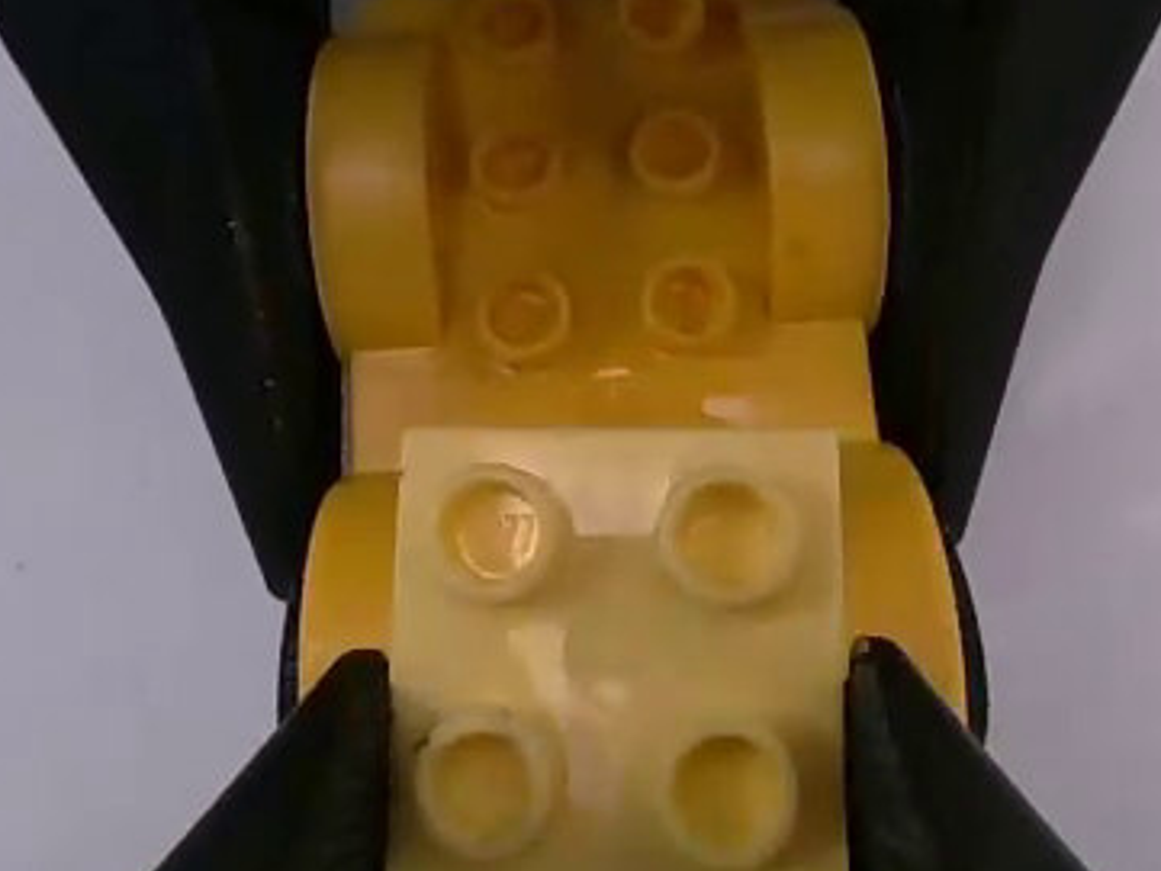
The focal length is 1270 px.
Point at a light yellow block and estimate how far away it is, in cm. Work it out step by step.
Location: (615, 599)
Edges: (397, 723), (837, 723)
Apparent size = 837 - 397 = 440 px
Physical size ≈ 3.0 cm
Distance = focal length × physical size / apparent size = 1270 × 3.0 / 440 = 8.7 cm
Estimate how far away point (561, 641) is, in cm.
8.8
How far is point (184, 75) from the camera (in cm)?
9.7
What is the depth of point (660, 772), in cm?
8.4
